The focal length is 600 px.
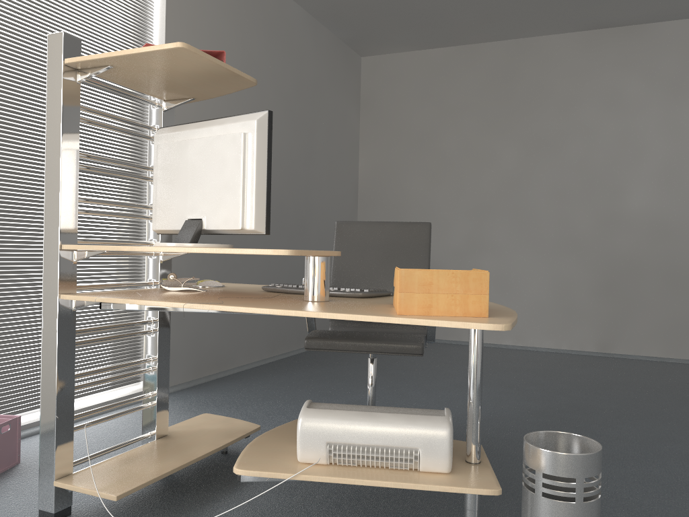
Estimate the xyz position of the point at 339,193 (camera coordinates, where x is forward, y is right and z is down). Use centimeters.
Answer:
(597, -5, -65)

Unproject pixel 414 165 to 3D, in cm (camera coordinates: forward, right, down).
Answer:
(617, 73, -96)

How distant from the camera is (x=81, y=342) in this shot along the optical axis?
2019 mm

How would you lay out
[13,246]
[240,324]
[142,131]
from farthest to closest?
[240,324] → [142,131] → [13,246]

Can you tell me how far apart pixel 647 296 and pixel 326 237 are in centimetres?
295

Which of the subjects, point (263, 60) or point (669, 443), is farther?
point (263, 60)

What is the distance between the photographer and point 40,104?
9.46ft

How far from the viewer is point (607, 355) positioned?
542 cm

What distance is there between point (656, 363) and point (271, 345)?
328 cm

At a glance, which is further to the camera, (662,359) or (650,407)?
(662,359)

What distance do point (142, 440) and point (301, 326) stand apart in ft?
9.70

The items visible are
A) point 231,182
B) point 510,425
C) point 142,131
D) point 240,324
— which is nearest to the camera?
point 231,182

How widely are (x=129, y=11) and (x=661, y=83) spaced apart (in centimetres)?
444

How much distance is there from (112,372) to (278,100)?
2.53m

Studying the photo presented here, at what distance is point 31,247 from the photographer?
2.86 metres

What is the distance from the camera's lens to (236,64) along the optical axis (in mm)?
4265

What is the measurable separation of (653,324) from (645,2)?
2.72 m

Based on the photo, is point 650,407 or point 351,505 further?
point 650,407

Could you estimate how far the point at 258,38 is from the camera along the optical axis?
4.53m

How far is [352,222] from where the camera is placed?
3.01m

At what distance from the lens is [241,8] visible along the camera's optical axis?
4.31 metres

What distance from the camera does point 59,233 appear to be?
1895 mm

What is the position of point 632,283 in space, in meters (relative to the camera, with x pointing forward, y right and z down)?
(5.36, 2.59, 0.23)
